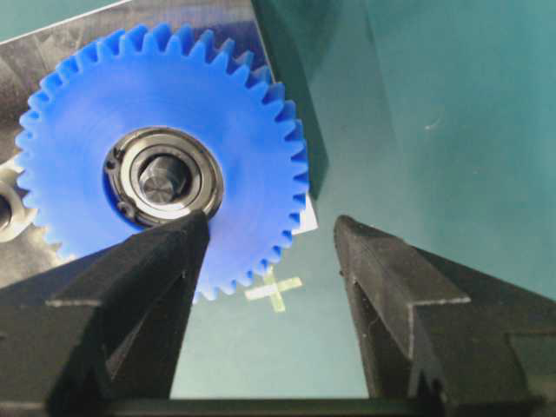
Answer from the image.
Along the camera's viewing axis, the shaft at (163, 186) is 161 mm out.
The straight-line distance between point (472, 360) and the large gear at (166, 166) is 107 mm.
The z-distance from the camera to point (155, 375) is 125 mm.
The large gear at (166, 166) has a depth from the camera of 161 mm.
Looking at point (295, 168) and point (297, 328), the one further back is point (297, 328).
